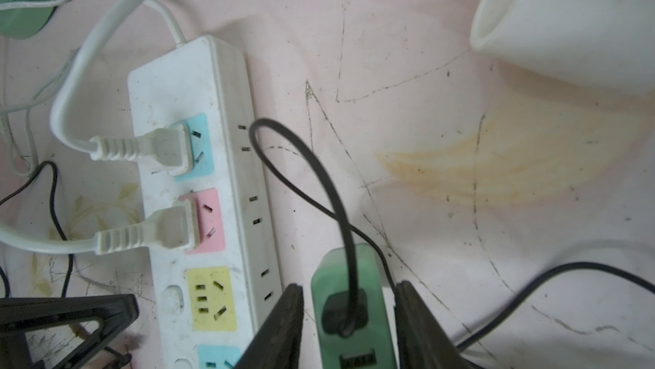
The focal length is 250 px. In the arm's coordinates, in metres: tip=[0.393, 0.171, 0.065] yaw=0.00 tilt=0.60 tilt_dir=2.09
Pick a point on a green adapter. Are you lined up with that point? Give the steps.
Green adapter: pixel (360, 356)
Where the gripper would land if lowered straight down: (347, 297)
Error right in the image ≈ 0.011 m
Error up in the image ≈ -0.006 m
Image right, in the arm's axes = (cos(yaw), sin(yaw)) = (cos(0.00), sin(0.00)) = (1.000, 0.000)
Image up, in the arm's axes = (-sin(yaw), cos(yaw)) = (0.000, 1.000)
Move = error right · image right + error up · image up = 0.011 · (1.000, 0.000) + (-0.006) · (0.000, 1.000) = (0.011, -0.006) m
Target = tip + move = (0.393, 0.171) + (0.011, -0.006) = (0.404, 0.165) m
Distance to move = √(0.011² + (-0.006)²) = 0.013 m
Lined up (within 0.02 m)? 0.013 < 0.02, so yes
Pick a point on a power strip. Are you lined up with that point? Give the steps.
Power strip: pixel (217, 283)
Where the gripper would land if lowered straight down: (347, 297)
Error right in the image ≈ -0.088 m
Error up in the image ≈ -0.016 m (measured parallel to the ground, though from here the point appears above the landing spot)
Image right, in the arm's axes = (cos(yaw), sin(yaw)) = (cos(0.00), sin(0.00)) = (1.000, 0.000)
Image up, in the arm's axes = (-sin(yaw), cos(yaw)) = (0.000, 1.000)
Move = error right · image right + error up · image up = -0.088 · (1.000, 0.000) + (-0.016) · (0.000, 1.000) = (-0.088, -0.016) m
Target = tip + move = (0.393, 0.171) + (-0.088, -0.016) = (0.305, 0.155) m
Distance to move = √((-0.088)² + (-0.016)²) = 0.089 m
Lined up (within 0.02 m)? 0.089 ≥ 0.02, so no
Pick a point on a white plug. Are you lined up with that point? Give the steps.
White plug: pixel (161, 150)
Where the gripper would land if lowered straight down: (347, 297)
Error right in the image ≈ -0.113 m
Error up in the image ≈ 0.056 m
Image right, in the arm's axes = (cos(yaw), sin(yaw)) = (cos(0.00), sin(0.00)) = (1.000, 0.000)
Image up, in the arm's axes = (-sin(yaw), cos(yaw)) = (0.000, 1.000)
Move = error right · image right + error up · image up = -0.113 · (1.000, 0.000) + 0.056 · (0.000, 1.000) = (-0.113, 0.056) m
Target = tip + move = (0.393, 0.171) + (-0.113, 0.056) = (0.280, 0.227) m
Distance to move = √((-0.113)² + 0.056²) = 0.126 m
Lined up (within 0.02 m)? 0.126 ≥ 0.02, so no
